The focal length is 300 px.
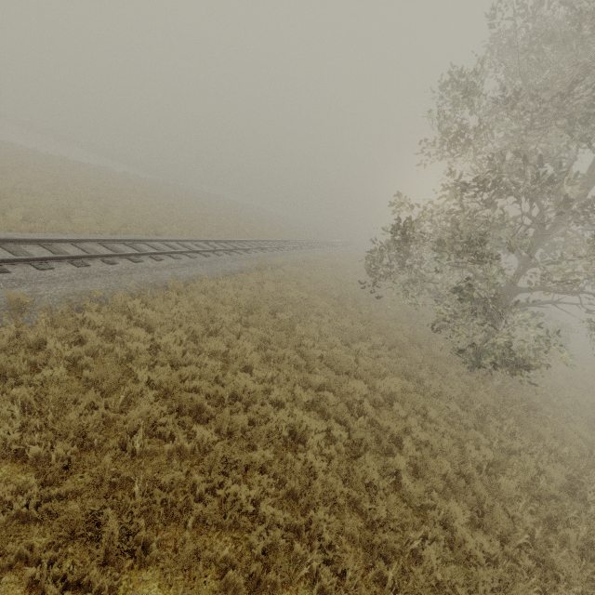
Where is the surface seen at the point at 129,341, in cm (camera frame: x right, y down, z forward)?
(-444, 117, 788)

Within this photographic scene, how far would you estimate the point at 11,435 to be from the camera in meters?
4.41

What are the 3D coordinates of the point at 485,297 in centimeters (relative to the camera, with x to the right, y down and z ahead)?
(711, 2, 1124)

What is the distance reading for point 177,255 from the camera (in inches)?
561

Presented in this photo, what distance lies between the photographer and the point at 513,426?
9.77 m

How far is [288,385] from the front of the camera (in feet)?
27.3

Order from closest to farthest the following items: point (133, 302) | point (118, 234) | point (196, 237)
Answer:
point (133, 302) < point (118, 234) < point (196, 237)

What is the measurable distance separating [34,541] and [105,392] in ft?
9.34

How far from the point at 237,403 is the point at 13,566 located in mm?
4109

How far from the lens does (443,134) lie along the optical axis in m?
10.6

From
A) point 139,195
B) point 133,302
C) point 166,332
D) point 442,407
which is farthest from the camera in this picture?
point 139,195

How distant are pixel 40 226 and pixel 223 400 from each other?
11709 mm

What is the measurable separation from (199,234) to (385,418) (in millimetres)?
17567

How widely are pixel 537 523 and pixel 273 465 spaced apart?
20.9ft

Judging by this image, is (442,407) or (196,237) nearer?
(442,407)

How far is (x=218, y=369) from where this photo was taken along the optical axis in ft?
26.8

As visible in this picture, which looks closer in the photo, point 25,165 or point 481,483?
point 481,483

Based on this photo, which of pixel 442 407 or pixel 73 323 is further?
pixel 442 407

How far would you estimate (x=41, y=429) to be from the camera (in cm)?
514

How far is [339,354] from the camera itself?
419 inches

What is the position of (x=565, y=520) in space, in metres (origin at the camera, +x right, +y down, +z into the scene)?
(6.31, 5.24, 7.00)
